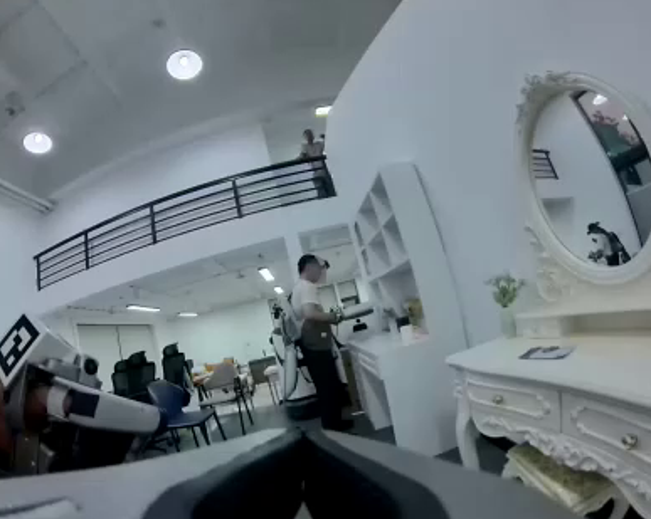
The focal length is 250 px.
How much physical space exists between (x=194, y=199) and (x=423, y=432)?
15.034 ft

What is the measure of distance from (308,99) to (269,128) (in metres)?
0.931

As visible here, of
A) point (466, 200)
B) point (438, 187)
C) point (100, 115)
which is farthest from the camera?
point (100, 115)

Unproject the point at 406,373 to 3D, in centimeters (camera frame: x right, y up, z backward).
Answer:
(50.8, -68.4, -142.2)

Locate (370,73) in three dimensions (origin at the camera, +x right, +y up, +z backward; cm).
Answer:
(40.3, 159.1, -197.2)

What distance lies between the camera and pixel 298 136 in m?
4.844

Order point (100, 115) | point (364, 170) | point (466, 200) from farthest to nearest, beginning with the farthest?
1. point (100, 115)
2. point (364, 170)
3. point (466, 200)

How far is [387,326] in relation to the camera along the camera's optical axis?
225.1cm

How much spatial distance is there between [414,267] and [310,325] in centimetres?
117.0

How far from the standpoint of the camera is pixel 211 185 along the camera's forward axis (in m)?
4.191

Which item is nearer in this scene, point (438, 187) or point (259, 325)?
point (438, 187)

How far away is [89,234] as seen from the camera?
3.819 m

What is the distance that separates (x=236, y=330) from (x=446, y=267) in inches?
167.95

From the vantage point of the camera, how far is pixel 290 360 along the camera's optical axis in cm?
259.8

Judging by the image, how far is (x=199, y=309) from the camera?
4630mm

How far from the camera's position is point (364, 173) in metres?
2.813

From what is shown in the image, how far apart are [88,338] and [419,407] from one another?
21.487 ft

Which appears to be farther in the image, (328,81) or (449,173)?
(328,81)

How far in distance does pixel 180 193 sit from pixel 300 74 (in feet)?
9.737

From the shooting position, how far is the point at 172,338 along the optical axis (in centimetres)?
458.3

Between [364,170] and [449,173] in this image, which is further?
[364,170]

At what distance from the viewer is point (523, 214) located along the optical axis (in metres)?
0.952

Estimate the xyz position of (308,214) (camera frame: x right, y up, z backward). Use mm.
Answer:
(-262, 731, -4076)
